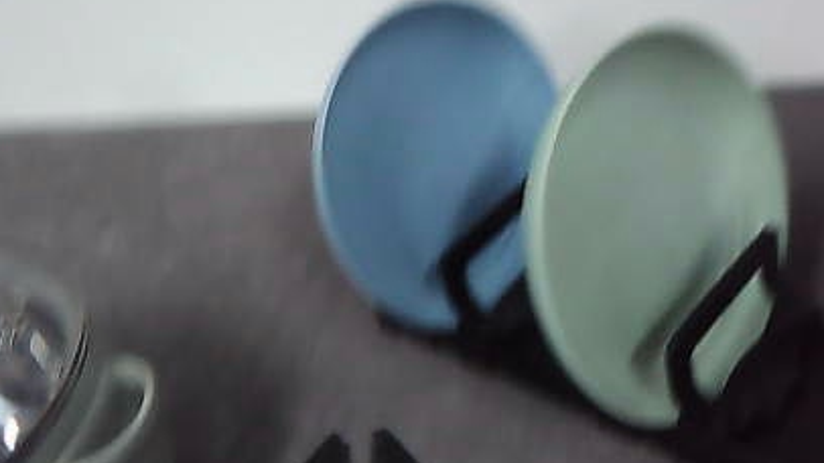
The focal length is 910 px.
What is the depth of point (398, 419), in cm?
54.1
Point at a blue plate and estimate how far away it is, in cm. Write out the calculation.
Pixel: (435, 110)
Edge pixels: (356, 284), (485, 8)
Size in pixels = √((485 − 356)² + (284 − 8)²) = 305 px
Real size ≈ 18.6 cm
Depth = focal length × real size / size in pixels = 910 × 18.6 / 305 = 55.5 cm
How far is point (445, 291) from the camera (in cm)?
53.8
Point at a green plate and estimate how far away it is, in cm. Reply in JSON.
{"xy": [656, 177], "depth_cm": 48.0}
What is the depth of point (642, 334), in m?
0.48
